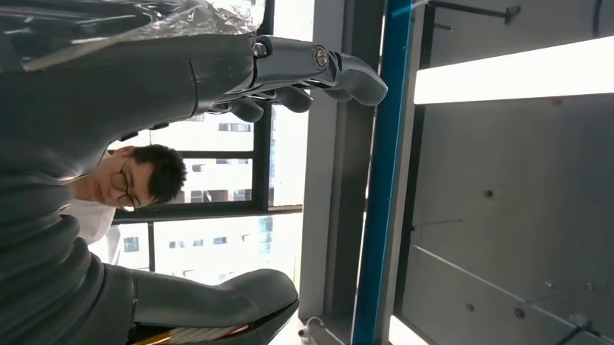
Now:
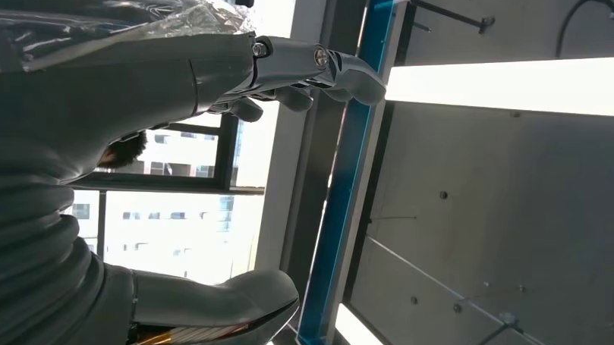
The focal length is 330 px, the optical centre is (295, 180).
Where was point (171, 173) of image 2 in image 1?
[211, 199]
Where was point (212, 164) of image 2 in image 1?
[248, 187]
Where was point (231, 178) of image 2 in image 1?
[268, 199]
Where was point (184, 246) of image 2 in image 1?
[229, 270]
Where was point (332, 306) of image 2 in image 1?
[383, 320]
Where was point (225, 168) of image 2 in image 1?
[262, 190]
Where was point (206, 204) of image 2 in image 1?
[246, 226]
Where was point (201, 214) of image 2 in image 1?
[242, 237]
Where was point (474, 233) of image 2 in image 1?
[527, 231]
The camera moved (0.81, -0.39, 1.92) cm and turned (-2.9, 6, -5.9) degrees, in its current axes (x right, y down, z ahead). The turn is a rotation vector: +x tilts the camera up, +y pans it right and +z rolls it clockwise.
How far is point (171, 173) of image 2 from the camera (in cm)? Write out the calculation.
Match in image 1: (211, 199)
Lens distortion: small
Without the rotation = (211, 199) rotated by (2.9, -6, 5.9) degrees = (173, 172)
Disparity in x = 173 − 171 = 2 px, too small to triangulate
Depth by eye ≈ 300.4 cm
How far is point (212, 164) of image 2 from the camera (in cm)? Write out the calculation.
Match in image 1: (248, 187)
Lens distortion: small
Without the rotation = (248, 187) rotated by (2.9, -6, 5.9) degrees = (212, 163)
Disparity in y = 163 − 164 = -1 px, too small to triangulate
Depth by eye ≈ 315.0 cm
